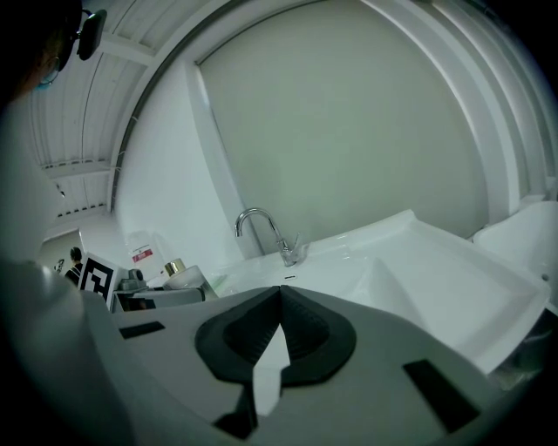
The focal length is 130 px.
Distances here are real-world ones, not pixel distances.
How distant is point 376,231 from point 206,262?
0.92 metres

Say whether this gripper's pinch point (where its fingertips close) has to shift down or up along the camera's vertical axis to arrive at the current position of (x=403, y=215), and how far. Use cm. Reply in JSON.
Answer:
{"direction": "up", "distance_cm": 7.6}

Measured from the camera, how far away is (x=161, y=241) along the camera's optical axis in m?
0.95

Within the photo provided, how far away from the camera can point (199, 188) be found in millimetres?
637

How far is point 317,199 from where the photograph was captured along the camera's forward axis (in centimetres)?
62.1

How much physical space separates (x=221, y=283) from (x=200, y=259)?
27.9 centimetres

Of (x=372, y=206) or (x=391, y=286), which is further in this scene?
(x=372, y=206)

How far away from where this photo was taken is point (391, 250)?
332 millimetres

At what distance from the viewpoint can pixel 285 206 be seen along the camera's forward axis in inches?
26.79

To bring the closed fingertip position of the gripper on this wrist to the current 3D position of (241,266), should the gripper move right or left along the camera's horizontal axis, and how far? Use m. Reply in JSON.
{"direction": "left", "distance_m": 0.191}

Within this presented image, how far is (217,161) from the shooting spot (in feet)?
2.20

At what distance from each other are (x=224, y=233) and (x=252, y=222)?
0.18 meters

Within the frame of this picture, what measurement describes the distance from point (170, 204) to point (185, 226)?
0.720 feet

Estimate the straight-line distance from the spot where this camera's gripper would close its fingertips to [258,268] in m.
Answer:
0.51

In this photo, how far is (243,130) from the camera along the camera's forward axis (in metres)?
0.66

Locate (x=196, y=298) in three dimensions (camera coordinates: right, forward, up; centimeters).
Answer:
(-11.1, 14.3, -10.2)

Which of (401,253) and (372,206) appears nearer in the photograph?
(401,253)

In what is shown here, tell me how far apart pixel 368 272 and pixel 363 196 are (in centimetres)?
36.0

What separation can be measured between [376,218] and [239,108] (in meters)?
0.98

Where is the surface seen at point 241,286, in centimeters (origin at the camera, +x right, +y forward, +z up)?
(-17.0, 52.9, -28.1)

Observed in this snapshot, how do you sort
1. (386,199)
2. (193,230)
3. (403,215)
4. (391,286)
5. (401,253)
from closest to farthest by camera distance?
(391,286) → (401,253) → (403,215) → (386,199) → (193,230)

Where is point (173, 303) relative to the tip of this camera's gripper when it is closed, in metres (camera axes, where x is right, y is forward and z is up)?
(-0.126, 0.016, -0.050)

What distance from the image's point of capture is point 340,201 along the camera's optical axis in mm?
591

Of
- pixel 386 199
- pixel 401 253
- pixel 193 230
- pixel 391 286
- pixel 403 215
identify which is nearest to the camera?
pixel 391 286

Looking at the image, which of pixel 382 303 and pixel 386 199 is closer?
pixel 382 303

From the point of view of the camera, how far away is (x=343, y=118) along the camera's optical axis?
0.50 m

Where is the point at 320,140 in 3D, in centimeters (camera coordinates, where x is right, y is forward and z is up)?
(19.2, 55.9, 38.8)
